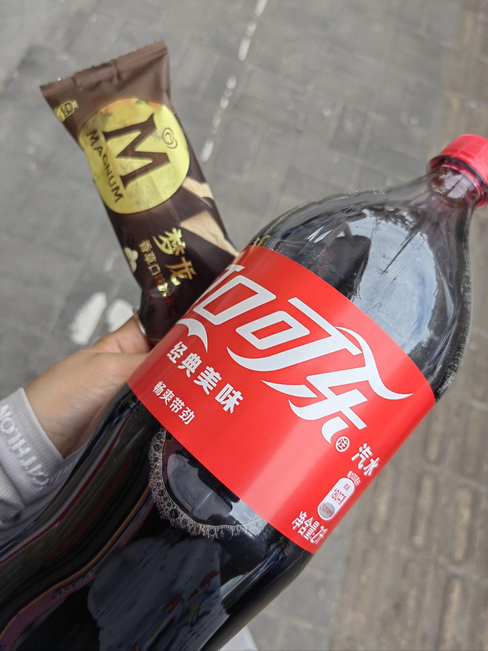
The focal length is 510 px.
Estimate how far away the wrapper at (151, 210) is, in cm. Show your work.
Opposite edges: (90, 66), (192, 304)
Real span ≈ 14.1 cm
Span in pixels = sqrt((192 - 90)^2 + (304 - 66)^2) = 259 px
Depth = focal length * real span / span in pixels = 510 * 14.1 / 259 = 27.8 cm
